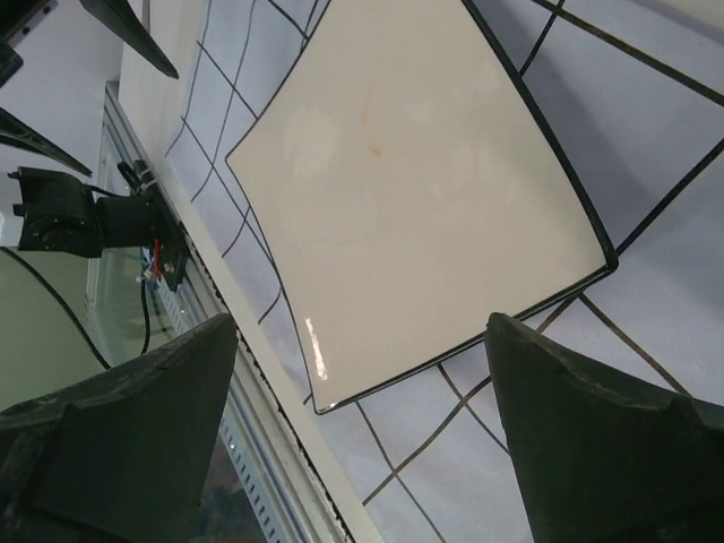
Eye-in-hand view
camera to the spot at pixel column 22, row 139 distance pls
0.271 m
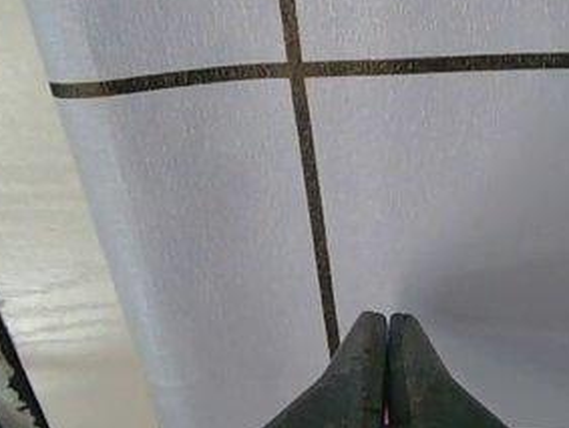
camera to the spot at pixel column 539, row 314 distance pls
0.154 m
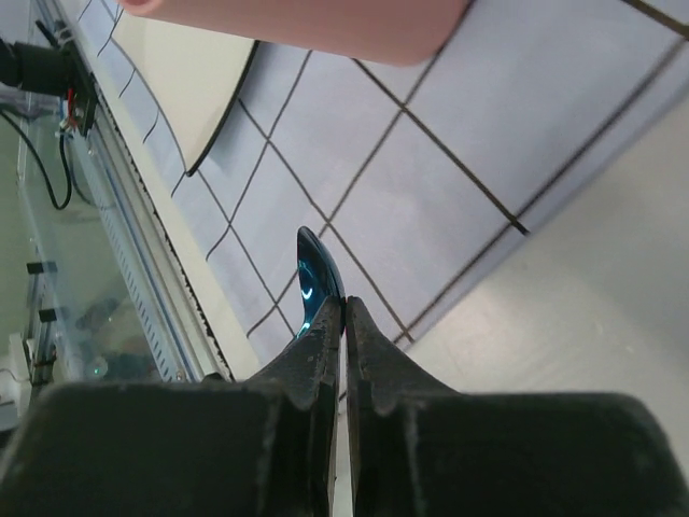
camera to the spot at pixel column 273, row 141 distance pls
0.292 m
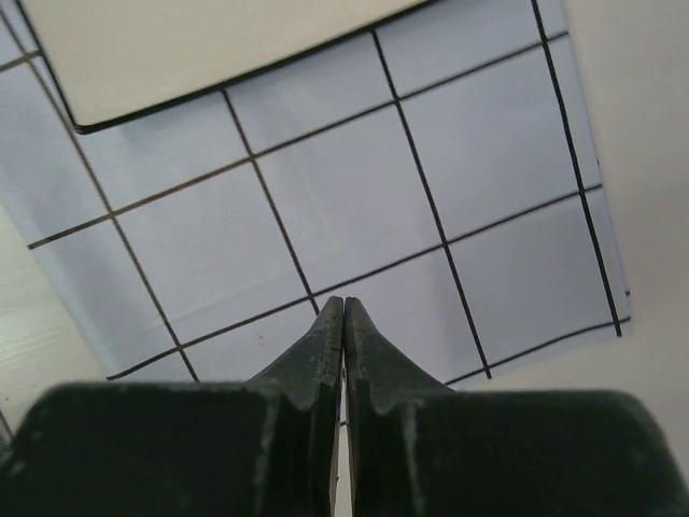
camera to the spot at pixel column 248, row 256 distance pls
0.235 m
